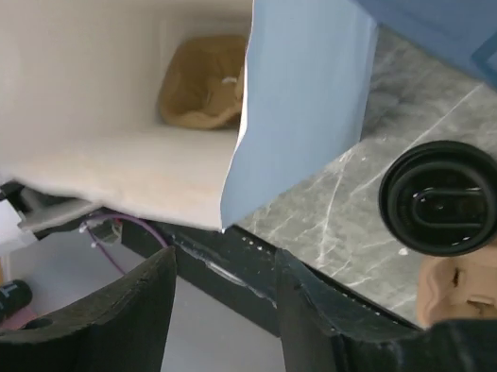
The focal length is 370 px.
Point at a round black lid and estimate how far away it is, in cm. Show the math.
Pixel: (444, 193)
Edge pixels: (445, 141), (445, 256)
Size in pixels = 256 - 141 = 115 px
Physical size ≈ 8.5 cm
Distance = focal length · physical size / size in pixels = 370 · 8.5 / 115 = 27.3 cm
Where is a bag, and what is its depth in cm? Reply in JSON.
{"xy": [52, 72], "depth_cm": 28.4}
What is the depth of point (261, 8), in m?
0.144
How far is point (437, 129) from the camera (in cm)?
34.2
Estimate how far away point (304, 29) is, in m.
0.186
